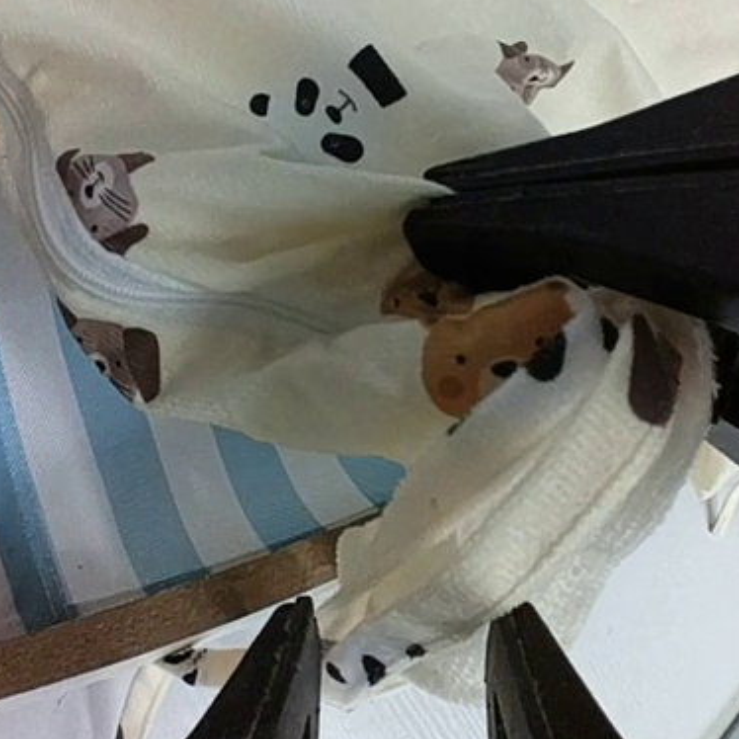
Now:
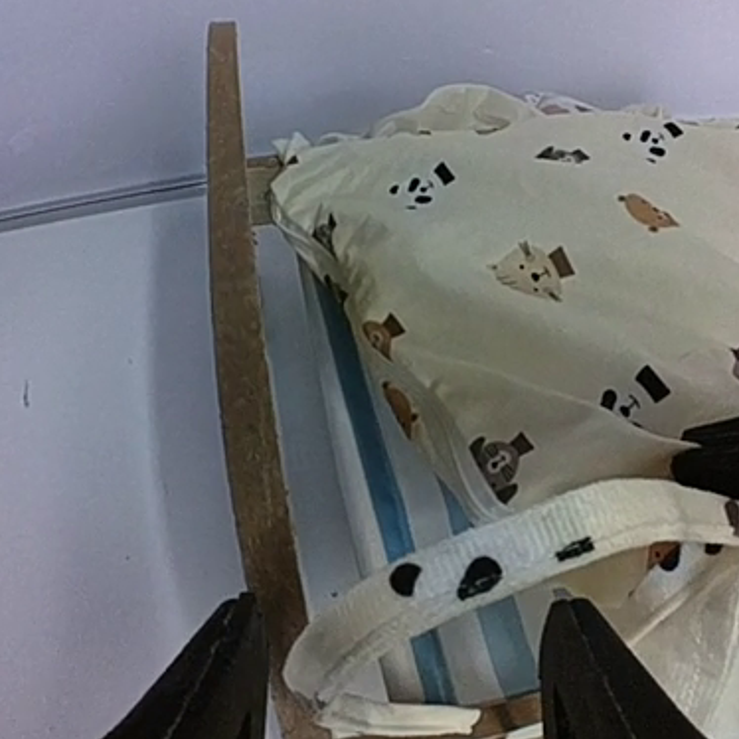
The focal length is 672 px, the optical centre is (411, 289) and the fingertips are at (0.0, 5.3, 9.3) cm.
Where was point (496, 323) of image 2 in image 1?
out of view
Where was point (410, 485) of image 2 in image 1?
out of view
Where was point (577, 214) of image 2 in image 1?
out of view
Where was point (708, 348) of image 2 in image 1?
[463, 36]
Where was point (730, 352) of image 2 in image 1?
[496, 46]
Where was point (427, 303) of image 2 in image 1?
out of view
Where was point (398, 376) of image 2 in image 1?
out of view
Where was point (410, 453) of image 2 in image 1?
out of view
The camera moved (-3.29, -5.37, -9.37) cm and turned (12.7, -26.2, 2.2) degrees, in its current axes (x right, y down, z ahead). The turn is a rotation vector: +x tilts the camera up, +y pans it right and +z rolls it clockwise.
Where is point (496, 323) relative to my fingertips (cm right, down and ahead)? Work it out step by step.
Match in image 1: out of view, so can't triangulate
Depth by eye ≈ 24.9 cm
Right of the camera = (x - centre x) · depth / focal length = (496 - 411) · 24.9 / 672 = 3.1 cm
Down from the camera = (y - centre y) · depth / focal length = (323 - 289) · 24.9 / 672 = 1.3 cm
From the fingertips = (right, down, depth) - fingertips = (3.1, 1.3, 24.9) - (0.0, 5.3, 9.3) = (3.1, -4.0, 15.6) cm
Between the fingers? no
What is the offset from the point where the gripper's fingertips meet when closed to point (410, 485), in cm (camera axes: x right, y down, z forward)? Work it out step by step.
Match in image 1: out of view, so can't triangulate
Depth by eye ≈ 30.3 cm
Right of the camera ≈ -0.1 cm
Down from the camera ≈ 9.1 cm
From the fingertips = (right, down, depth) - fingertips = (-0.1, 9.1, 30.3) - (0.0, 5.3, 9.3) = (-0.1, 3.8, 21.0) cm
Between the fingers? no
